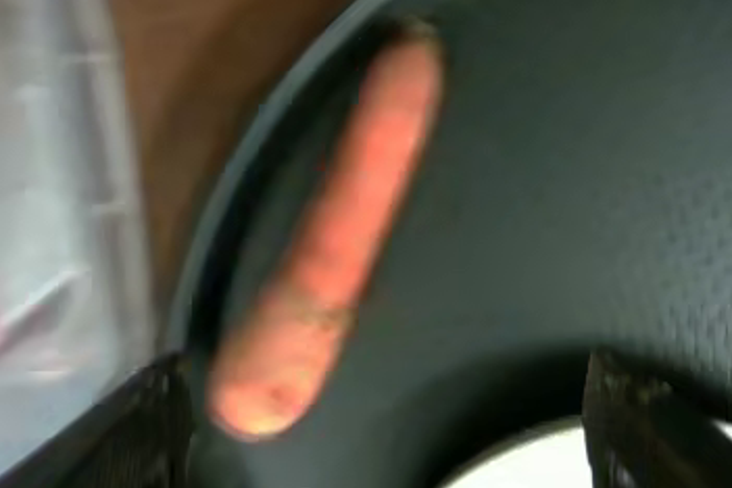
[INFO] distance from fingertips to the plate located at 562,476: 14.5 centimeters
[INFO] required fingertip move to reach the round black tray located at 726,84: right by 9.9 centimeters / up by 0.1 centimeters / forward by 11.7 centimeters
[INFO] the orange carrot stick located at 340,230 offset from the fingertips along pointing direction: 9.1 centimeters
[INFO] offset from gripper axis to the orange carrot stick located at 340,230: left by 1.4 centimeters / down by 3.3 centimeters
